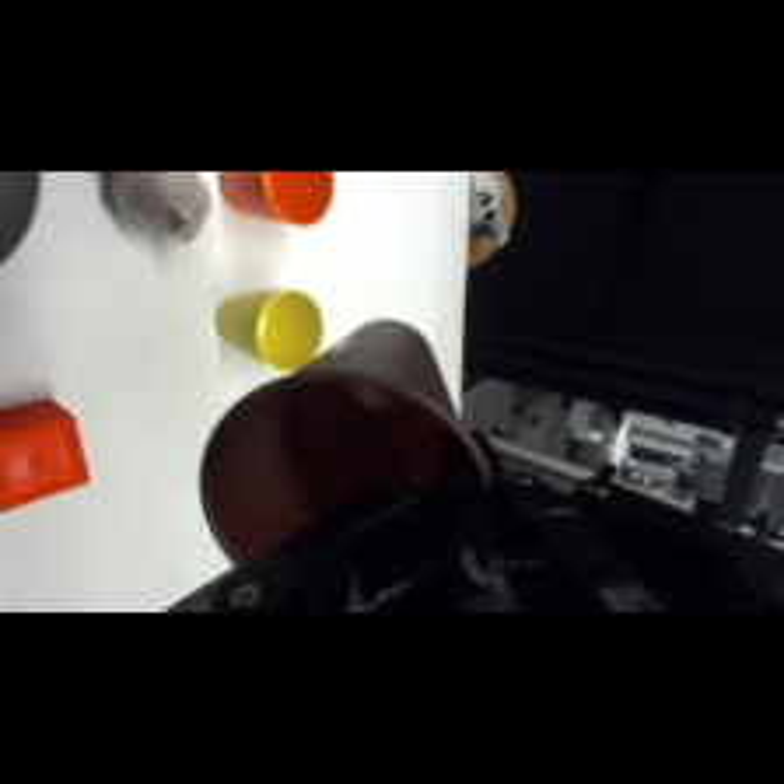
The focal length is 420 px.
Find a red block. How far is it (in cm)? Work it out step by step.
Position in the image: (43, 456)
Endpoints: (23, 407), (46, 495)
Size in the image = sqrt((46 - 23)^2 + (495 - 407)^2) = 91 px
Real size ≈ 6.7 cm
Depth = focal length * real size / size in the image = 420 * 6.7 / 91 = 30.9 cm
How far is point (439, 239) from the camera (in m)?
0.682
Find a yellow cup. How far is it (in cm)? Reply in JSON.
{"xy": [285, 330], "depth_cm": 46.3}
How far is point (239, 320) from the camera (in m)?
0.403
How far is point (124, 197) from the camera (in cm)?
30.9
